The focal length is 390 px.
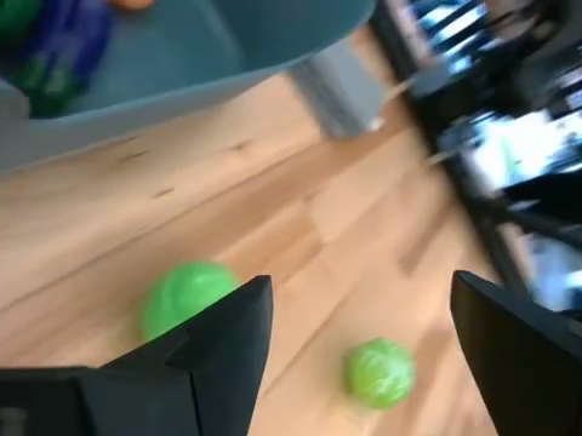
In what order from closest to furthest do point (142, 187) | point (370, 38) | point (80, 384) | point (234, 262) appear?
point (80, 384)
point (142, 187)
point (234, 262)
point (370, 38)

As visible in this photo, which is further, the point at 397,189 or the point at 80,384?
the point at 397,189

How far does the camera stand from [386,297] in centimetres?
36.6

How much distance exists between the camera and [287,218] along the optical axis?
0.311 meters

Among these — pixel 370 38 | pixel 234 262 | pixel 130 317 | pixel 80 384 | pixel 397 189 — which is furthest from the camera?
pixel 370 38

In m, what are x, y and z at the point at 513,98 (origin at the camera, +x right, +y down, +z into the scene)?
(0.268, -0.144, 0.450)

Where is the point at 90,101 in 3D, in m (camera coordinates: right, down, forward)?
(-0.113, -0.066, 0.231)

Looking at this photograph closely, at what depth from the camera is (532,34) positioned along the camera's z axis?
0.322 m

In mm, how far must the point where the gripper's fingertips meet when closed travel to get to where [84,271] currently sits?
155

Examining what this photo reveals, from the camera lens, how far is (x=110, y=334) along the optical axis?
0.202m

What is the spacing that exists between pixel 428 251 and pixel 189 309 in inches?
13.23

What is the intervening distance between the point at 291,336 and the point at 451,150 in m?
0.386

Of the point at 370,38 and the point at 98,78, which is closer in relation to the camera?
the point at 98,78

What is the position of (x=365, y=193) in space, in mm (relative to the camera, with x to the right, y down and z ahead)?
(77, -25, 398)

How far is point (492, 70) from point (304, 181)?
285 millimetres

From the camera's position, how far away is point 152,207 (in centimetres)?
23.8

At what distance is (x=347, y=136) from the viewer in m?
0.402

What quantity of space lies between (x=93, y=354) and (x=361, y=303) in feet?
0.701

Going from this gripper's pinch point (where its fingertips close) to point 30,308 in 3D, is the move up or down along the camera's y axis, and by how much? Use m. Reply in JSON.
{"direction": "down", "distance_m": 0.020}

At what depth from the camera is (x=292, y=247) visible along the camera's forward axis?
0.305m

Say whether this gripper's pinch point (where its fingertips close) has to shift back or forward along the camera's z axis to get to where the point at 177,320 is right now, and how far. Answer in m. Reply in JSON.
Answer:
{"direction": "forward", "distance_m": 0.081}

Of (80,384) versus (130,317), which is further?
(130,317)

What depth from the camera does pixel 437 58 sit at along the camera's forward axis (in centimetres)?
58.0

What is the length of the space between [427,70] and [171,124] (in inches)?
16.98

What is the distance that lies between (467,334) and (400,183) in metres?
0.381

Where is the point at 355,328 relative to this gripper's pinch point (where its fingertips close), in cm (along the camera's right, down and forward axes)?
(3.5, 7.3, 21.7)

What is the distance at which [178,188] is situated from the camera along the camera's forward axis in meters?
0.254
